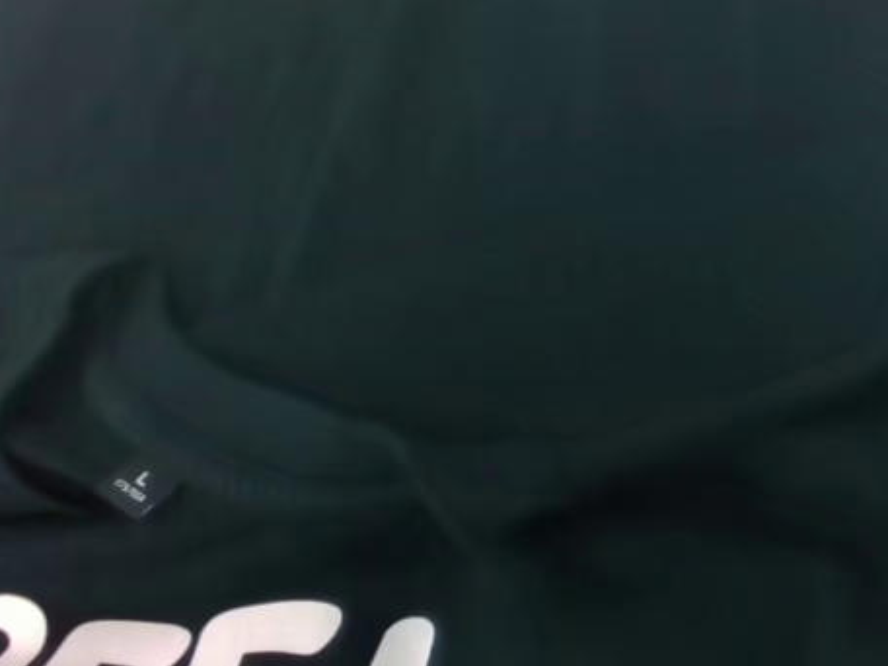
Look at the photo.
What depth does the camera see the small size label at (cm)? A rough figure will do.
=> 32
